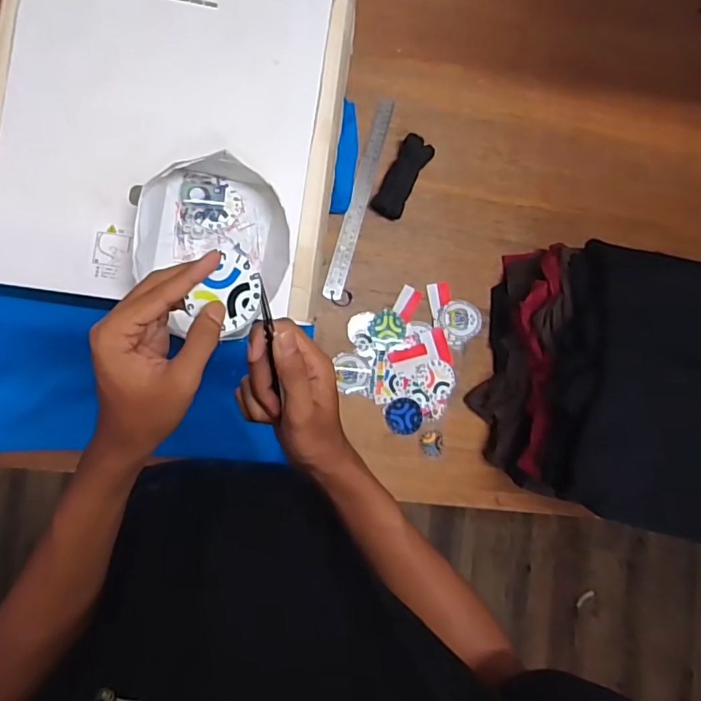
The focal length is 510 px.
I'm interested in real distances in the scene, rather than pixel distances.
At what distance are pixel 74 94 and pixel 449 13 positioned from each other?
61.9cm

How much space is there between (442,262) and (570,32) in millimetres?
446

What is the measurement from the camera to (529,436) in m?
0.759

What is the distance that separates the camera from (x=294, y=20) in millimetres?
583

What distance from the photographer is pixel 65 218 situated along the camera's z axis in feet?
1.707

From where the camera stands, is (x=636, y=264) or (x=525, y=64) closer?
(x=636, y=264)

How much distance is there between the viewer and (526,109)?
858 mm

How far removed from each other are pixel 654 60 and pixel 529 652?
158.7 centimetres

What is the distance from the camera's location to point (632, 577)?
180.8cm

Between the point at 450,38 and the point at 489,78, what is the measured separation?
0.090 meters

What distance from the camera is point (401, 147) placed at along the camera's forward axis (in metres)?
0.792

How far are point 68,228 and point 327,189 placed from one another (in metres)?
0.302

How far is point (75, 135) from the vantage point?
1.710 ft

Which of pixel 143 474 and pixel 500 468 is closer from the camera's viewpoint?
pixel 143 474

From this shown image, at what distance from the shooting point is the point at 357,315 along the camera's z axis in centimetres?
77.8

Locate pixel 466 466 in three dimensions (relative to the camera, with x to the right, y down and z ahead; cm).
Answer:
(16.8, 17.3, 82.1)

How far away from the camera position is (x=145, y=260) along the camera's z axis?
49.6 cm

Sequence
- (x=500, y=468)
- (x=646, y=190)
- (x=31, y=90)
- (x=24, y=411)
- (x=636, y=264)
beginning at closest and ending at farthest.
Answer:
(x=31, y=90) < (x=24, y=411) < (x=636, y=264) < (x=500, y=468) < (x=646, y=190)

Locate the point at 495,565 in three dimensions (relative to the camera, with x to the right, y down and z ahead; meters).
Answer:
(0.422, 0.647, 1.674)

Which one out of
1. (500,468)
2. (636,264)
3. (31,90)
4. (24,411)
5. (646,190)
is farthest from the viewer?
(646,190)

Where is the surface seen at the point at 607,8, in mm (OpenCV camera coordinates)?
(412, -561, 880)

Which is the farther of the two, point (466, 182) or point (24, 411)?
point (466, 182)

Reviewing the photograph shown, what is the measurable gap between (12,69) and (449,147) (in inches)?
24.04
